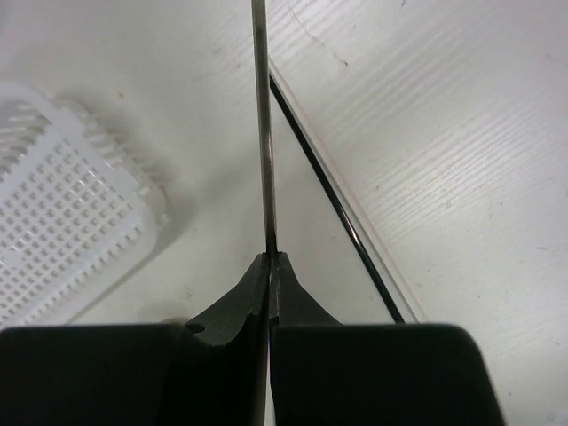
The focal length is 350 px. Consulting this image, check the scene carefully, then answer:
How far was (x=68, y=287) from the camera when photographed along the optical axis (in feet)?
0.82

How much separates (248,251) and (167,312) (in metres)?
0.08

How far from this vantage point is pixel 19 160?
0.21 m

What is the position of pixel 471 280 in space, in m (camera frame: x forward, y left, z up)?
(0.218, -0.117, -0.040)

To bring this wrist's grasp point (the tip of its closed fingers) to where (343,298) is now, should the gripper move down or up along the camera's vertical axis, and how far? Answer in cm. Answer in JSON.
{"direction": "down", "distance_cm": 3.6}

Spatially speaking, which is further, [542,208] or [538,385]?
[538,385]

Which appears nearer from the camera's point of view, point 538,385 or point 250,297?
point 250,297

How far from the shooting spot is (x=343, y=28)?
0.17 m

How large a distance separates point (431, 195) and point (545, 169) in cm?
6.0

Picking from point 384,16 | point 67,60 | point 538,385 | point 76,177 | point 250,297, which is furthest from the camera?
point 538,385

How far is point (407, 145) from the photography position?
191 mm

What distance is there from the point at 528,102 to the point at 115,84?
0.22 m

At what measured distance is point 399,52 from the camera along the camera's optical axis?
0.17m

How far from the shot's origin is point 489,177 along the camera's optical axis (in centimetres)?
19.3

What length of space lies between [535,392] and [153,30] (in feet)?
1.11

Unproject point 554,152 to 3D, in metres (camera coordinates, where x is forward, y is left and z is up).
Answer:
(0.184, -0.143, 0.034)

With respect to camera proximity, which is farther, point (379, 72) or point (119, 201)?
point (119, 201)

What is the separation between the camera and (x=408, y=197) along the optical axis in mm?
202

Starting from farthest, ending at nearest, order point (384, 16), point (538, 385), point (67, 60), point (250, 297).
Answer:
point (538, 385) > point (67, 60) > point (384, 16) > point (250, 297)

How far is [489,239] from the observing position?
0.679 feet

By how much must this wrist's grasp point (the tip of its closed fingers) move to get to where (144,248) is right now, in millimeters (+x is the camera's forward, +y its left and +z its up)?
(42, 72, 1)

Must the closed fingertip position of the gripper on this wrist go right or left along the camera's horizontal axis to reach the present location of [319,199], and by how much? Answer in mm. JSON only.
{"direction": "right", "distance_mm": 25}

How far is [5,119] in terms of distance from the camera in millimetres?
184

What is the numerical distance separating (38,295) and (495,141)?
31.7 centimetres

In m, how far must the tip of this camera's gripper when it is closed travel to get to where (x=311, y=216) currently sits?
0.07

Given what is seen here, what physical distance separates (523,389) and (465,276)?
0.355 ft

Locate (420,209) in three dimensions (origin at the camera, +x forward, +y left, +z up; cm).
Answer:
(20.4, -7.8, 0.4)
